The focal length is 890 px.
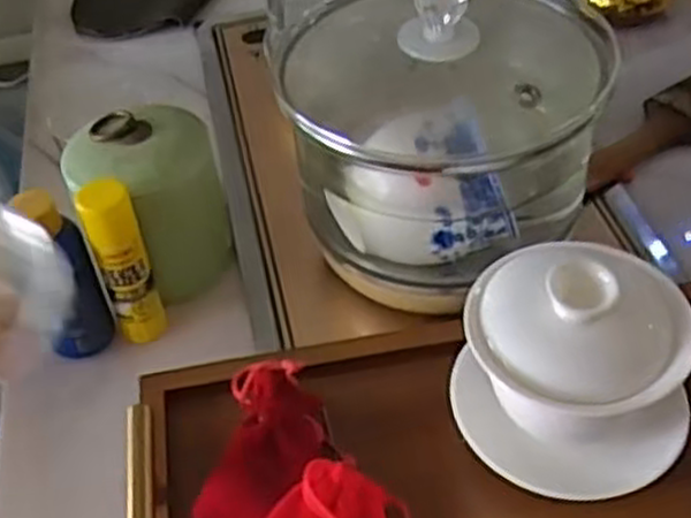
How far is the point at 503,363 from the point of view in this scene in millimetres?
359

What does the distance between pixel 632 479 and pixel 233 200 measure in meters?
0.283

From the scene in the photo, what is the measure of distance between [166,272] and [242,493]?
0.473 ft

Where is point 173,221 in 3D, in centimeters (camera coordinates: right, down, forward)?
(-8.9, -1.9, 45.5)

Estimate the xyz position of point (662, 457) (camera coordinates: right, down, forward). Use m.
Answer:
(0.130, 0.082, 0.375)

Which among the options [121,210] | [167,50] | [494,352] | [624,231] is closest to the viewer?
[494,352]

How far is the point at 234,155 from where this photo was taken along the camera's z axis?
579mm

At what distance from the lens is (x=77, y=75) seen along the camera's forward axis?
2.180 ft

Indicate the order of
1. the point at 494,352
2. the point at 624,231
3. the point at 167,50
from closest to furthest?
the point at 494,352 → the point at 624,231 → the point at 167,50

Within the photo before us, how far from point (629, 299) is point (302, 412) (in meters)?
0.148

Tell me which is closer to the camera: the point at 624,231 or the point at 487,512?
the point at 487,512

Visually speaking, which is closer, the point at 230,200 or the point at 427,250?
the point at 427,250

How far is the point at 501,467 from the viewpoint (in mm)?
381

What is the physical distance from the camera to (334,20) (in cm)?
51.8

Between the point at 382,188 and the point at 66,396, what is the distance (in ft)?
0.632

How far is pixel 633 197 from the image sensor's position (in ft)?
1.727

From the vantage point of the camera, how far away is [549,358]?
35.4 centimetres

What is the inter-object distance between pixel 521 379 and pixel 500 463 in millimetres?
50

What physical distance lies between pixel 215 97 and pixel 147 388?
0.271 m

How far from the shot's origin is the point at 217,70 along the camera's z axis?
0.653 metres

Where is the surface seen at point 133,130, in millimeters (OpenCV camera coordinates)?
(-110, -66, 453)

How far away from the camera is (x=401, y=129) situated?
42.1 cm
